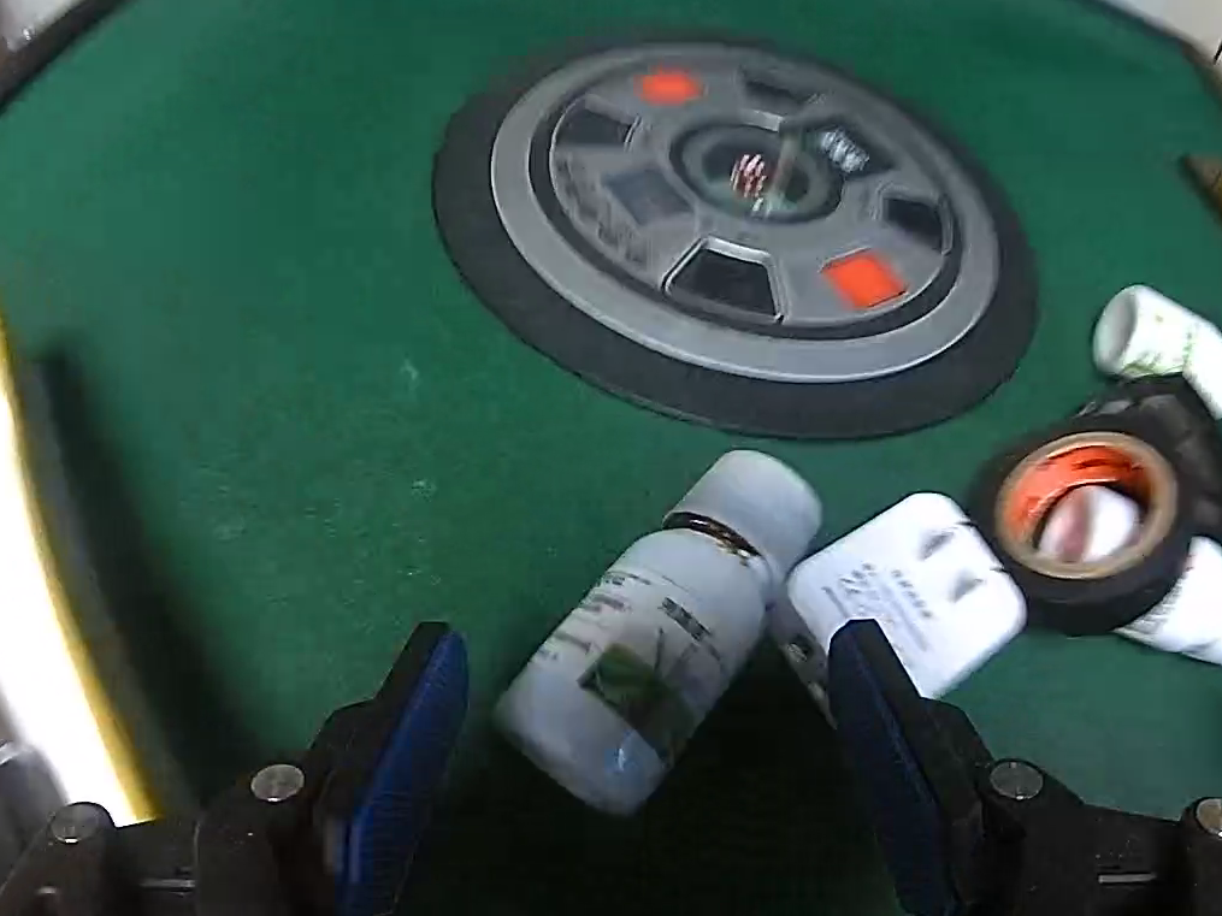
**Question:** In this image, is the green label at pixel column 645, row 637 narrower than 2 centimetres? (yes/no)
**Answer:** No.

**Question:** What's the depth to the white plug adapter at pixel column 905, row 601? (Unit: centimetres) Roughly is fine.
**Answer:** Roughly 15 centimetres.

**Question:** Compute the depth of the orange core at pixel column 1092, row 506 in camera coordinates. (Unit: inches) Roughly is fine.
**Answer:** Roughly 7 inches.

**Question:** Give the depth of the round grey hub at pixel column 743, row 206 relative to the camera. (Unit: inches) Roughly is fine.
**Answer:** Roughly 10 inches.

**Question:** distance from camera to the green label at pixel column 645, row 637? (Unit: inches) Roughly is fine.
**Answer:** Roughly 5 inches.

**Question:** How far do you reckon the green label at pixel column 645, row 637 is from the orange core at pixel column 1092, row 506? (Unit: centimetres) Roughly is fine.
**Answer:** Roughly 12 centimetres.

